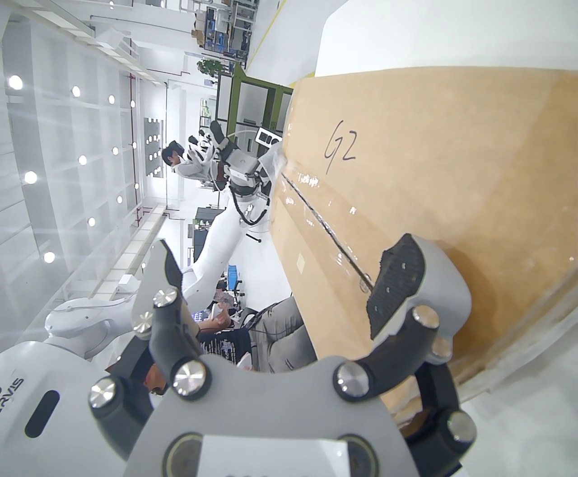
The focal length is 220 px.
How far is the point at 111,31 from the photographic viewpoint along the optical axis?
4.415 m

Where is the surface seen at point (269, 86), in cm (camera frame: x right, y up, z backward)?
(-9.6, 108.4, -156.5)

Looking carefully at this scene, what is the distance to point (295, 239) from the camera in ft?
0.871

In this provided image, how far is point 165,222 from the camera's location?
621.8 centimetres

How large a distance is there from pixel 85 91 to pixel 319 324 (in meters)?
6.967

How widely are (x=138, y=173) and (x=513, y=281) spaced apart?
7.744 metres

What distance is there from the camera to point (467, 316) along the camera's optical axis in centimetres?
6.9

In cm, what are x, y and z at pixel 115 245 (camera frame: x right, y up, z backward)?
(-455.0, -34.9, -577.0)

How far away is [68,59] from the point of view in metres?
3.896

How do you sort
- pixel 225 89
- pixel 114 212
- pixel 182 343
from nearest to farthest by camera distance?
1. pixel 182 343
2. pixel 225 89
3. pixel 114 212

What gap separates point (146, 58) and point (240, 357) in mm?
7874

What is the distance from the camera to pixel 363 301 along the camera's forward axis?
14.4 cm

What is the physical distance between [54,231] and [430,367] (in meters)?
6.073

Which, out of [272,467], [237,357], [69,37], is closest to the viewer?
[272,467]

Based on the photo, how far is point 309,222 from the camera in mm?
225

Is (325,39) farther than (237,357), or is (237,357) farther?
(237,357)

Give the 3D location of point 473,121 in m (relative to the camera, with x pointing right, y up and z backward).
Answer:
(0.079, 0.046, -0.082)

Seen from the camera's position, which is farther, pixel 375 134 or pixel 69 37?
pixel 69 37

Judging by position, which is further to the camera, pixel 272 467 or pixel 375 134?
pixel 375 134

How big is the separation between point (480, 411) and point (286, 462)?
294 millimetres

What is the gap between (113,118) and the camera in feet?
17.830

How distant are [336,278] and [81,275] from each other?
655.8 centimetres

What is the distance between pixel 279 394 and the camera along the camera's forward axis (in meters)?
0.055
